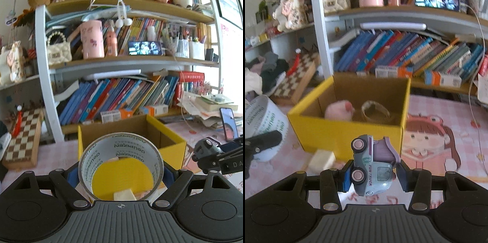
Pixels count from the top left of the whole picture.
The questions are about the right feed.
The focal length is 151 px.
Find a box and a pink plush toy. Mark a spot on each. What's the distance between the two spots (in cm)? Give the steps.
Box: at (348, 132), depth ≈ 25.7 cm
Pink plush toy: at (339, 111), depth ≈ 35.4 cm
Difference across the image ≈ 6.1 cm
Depth difference = 35.4 - 25.7 = 9.7 cm
Total distance = √(difference across the image² + depth difference²) = √(6.1² + 9.7²) = 11.5 cm
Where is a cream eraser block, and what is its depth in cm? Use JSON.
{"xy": [321, 160], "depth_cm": 29.5}
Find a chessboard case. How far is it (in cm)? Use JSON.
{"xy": [299, 79], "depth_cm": 53.3}
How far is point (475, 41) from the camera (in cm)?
44.7
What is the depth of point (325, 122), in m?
0.26
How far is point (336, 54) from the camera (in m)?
0.61
